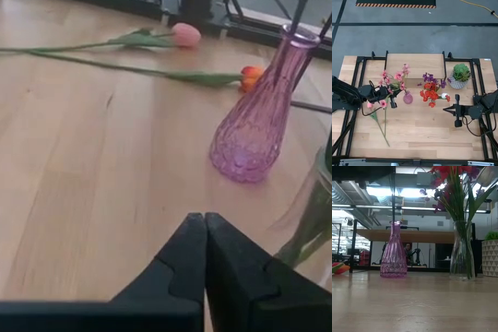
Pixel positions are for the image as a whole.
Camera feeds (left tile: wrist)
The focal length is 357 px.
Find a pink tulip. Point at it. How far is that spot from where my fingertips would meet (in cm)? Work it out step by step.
Where the fingertips would meet: at (205, 236), depth ~ 10.9 cm
Pink tulip: at (187, 34), depth ~ 54.1 cm
Forward = object depth - fingertip depth = 54.1 - 10.9 = 43.2 cm
Right of the fingertips ~ 1.4 cm
Down from the fingertips ~ -23.3 cm
Total distance = sqrt(forward**2 + right**2 + down**2) = sqrt(43.2**2 + 1.4**2 + (-23.3)**2) = 49.1 cm
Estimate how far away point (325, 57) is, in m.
0.663
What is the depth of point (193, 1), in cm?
59.8
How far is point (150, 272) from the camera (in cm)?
6.9
